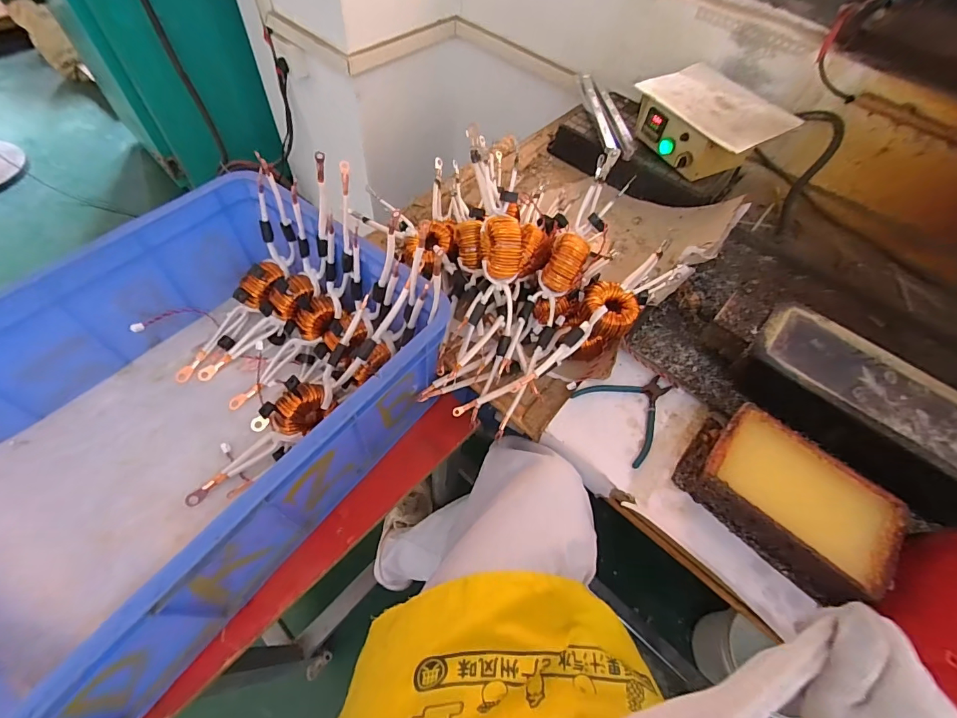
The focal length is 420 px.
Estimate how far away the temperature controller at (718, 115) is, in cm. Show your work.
Edge pixels: (634, 85), (802, 123)
Actual size across the view: about 35.1 cm
Size in the image = sqrt((802 - 634)^2 + (123 - 85)^2) = 172 px
Depth = focal length * actual size / size in the image = 420 * 35.1 / 172 = 85.7 cm
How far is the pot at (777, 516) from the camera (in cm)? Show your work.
Edge pixels: (692, 439), (893, 574)
Actual size across the view: about 29.6 cm
Size in the image = sqrt((893 - 692)^2 + (574 - 439)^2) = 242 px
Depth = focal length * actual size / size in the image = 420 * 29.6 / 242 = 51.4 cm
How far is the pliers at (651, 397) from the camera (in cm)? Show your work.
Edge pixels: (575, 388), (642, 464)
Actual size across the view: about 14.6 cm
Size in the image = sqrt((642 - 575)^2 + (464 - 388)^2) = 101 px
Depth = focal length * actual size / size in the image = 420 * 14.6 / 101 = 60.7 cm
